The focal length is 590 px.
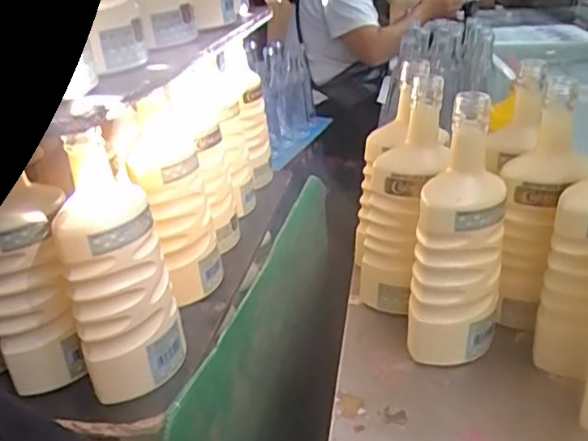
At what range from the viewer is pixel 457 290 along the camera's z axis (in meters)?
0.541

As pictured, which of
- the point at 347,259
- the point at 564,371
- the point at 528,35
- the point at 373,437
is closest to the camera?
the point at 373,437

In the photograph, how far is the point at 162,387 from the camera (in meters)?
0.545

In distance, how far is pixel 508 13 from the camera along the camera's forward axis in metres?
1.351

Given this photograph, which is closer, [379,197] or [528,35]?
[379,197]

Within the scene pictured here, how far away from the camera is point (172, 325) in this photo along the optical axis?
1.824ft

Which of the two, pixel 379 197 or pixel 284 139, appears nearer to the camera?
pixel 379 197

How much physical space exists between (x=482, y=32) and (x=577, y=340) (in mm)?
544

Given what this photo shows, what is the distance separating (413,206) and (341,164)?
1143 mm

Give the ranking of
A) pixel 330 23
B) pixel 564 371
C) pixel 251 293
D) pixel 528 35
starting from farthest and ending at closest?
pixel 330 23 > pixel 528 35 > pixel 251 293 > pixel 564 371

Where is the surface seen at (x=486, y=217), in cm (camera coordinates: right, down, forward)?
(16.6, -0.2, 51.3)

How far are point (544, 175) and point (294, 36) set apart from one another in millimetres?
1098

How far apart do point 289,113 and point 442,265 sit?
85.8 centimetres

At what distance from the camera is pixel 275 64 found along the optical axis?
1241 mm

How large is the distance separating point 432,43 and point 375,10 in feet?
1.161

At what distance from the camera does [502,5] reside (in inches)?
53.92

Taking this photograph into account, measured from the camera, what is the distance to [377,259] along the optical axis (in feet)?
2.075

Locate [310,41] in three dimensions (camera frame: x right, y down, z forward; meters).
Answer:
(0.040, -0.439, 1.456)

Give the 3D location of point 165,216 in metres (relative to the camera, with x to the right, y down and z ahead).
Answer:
(-0.130, -0.004, 0.602)

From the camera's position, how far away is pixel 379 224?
0.619 m

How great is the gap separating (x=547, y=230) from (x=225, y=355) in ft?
1.116

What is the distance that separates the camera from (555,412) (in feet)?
1.688
